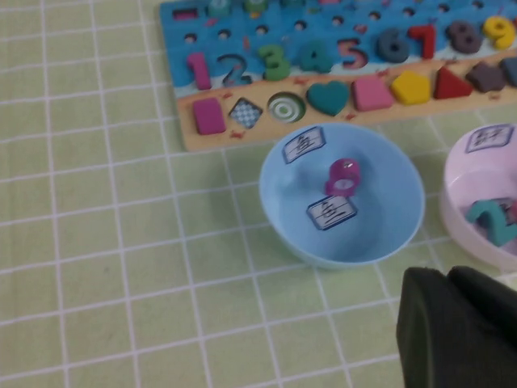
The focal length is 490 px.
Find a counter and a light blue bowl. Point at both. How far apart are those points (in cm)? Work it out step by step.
Counter: pixel (98, 243), depth: about 38.0 cm
Light blue bowl: pixel (380, 234), depth: about 38.3 cm
Difference across the image: about 21.9 cm
Depth difference = 38.3 - 38.0 = 0.3 cm
Total distance = sqrt(difference across the image^2 + depth difference^2) = sqrt(21.9^2 + 0.3^2) = 21.9 cm
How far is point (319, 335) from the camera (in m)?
0.354
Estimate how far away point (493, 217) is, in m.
0.388
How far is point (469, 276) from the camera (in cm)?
10.7
